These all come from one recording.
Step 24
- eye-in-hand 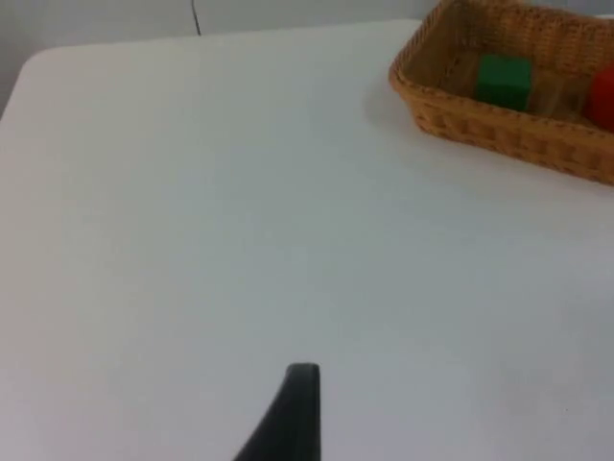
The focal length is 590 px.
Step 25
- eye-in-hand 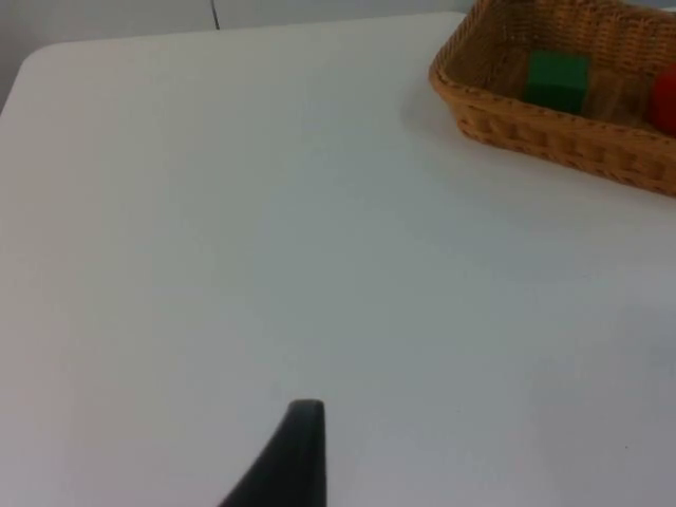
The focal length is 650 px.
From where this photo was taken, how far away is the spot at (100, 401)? Approximately 17.4 inches.
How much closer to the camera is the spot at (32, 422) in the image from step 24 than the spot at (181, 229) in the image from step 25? 4.8 inches.
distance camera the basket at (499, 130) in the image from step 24 Approximately 21.5 inches.
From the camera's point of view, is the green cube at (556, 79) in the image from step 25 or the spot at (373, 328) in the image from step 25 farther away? The green cube at (556, 79) in the image from step 25.
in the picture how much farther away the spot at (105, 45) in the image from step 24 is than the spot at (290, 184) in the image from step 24 Approximately 6.7 inches.
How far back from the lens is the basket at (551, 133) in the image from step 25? Approximately 21.1 inches.
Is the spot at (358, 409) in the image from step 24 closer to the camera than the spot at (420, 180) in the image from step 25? Yep.
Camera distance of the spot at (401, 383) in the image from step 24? Approximately 16.8 inches.
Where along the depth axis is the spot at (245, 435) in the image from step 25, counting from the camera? Approximately 16.6 inches.
